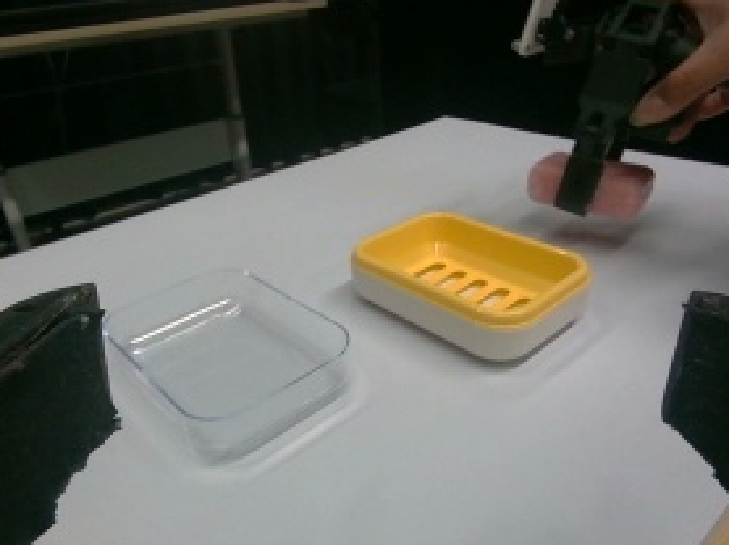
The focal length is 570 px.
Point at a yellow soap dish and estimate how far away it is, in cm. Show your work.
Pixel: (478, 281)
Endpoints: (358, 248), (572, 319)
Apparent size = √((572 − 358)² + (319 − 248)²) = 225 px
Real size ≈ 13.6 cm
Depth = focal length × real size / apparent size = 570 × 13.6 / 225 = 34.5 cm
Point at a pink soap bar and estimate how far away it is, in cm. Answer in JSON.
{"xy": [625, 189], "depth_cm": 38.5}
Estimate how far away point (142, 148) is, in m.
1.860
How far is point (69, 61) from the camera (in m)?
1.746
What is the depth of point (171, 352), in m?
0.342
